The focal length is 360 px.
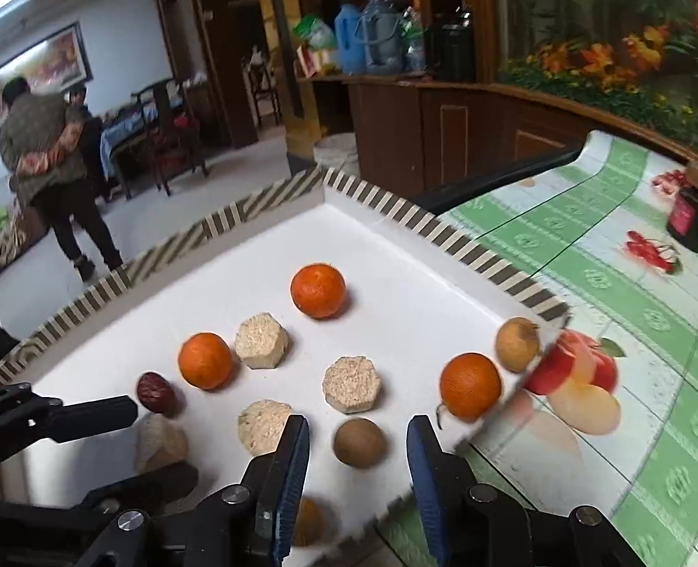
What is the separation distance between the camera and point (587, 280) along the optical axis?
0.228 m

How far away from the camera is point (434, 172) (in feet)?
4.568

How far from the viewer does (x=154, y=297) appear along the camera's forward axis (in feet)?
0.788

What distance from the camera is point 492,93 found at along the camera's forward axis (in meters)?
1.087

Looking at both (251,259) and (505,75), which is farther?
(505,75)

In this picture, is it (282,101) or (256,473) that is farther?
(282,101)

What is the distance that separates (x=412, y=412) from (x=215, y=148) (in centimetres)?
390.7

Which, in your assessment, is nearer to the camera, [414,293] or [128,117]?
[414,293]

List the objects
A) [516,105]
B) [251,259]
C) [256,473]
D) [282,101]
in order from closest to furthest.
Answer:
[256,473] → [251,259] → [516,105] → [282,101]

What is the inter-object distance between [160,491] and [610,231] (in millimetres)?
396

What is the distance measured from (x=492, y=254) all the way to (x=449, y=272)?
0.036 m

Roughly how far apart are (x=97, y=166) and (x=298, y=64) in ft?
8.040

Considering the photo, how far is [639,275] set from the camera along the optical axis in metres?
0.227

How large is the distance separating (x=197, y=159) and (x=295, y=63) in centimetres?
168.8

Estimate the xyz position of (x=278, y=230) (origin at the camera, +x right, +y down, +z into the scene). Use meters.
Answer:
(-0.057, -0.045, 0.287)

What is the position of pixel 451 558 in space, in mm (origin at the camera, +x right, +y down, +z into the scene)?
(21, 54, 53)

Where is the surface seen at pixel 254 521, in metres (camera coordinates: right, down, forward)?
(-0.022, 0.052, 0.064)

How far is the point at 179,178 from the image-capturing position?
117.47 inches

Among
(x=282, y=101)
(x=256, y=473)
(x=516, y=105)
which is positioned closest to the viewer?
(x=256, y=473)

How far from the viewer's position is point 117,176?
9.364 ft

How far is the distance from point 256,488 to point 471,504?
52 millimetres

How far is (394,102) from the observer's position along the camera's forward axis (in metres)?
1.287

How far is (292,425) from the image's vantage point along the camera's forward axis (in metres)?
0.105
